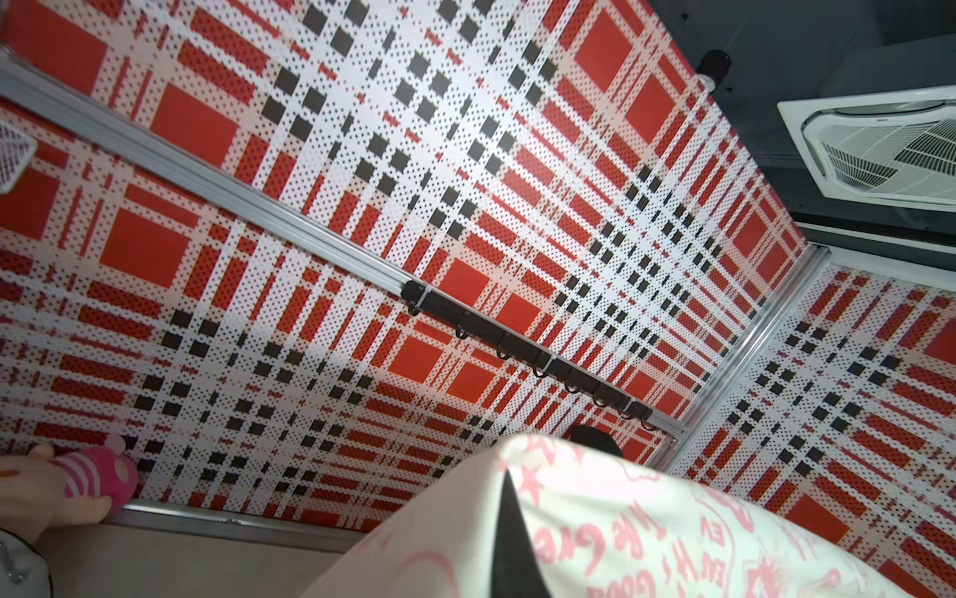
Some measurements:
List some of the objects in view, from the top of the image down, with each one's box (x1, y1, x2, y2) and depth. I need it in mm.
black hook rail: [401, 281, 654, 422]; 552 mm
pink plush toy: [50, 435, 137, 512]; 421 mm

